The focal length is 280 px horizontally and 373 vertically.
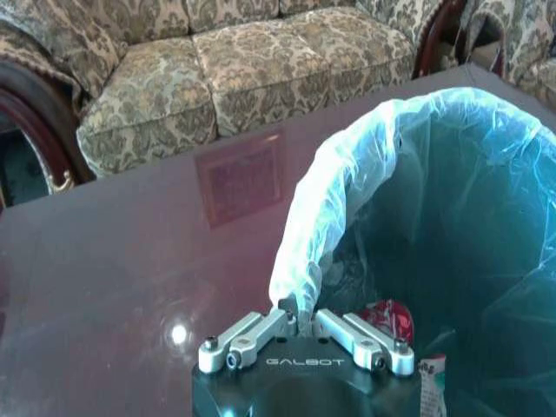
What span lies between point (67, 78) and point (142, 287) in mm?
848

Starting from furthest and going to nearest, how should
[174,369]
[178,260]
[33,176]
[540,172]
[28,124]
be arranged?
[33,176], [28,124], [178,260], [174,369], [540,172]

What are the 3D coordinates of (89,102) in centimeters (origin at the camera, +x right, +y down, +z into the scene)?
(-75.0, -31.1, 108.2)

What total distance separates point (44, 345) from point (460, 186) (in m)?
0.664

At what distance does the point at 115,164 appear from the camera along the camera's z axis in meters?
1.100

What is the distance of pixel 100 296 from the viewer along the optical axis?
0.548m

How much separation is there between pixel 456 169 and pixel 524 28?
1499 mm

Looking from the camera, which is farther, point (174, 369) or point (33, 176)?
point (33, 176)

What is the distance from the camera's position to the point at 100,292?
21.77 inches

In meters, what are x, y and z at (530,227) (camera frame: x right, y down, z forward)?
(0.214, 0.011, 0.242)

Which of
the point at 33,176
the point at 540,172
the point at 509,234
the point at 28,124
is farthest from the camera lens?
the point at 33,176

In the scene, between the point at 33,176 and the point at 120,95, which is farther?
the point at 33,176

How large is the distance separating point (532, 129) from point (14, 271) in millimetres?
866

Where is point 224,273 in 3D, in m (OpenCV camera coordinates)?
(-0.117, 0.095, 0.569)

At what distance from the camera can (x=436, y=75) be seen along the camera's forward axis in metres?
1.141

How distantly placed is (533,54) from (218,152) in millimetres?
1451

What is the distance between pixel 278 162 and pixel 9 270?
24.90 inches

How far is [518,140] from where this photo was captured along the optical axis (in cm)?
23.3

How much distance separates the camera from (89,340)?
0.493 meters

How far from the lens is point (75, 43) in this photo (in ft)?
3.448

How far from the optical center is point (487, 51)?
1.477 meters

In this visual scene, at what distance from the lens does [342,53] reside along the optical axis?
1.338m
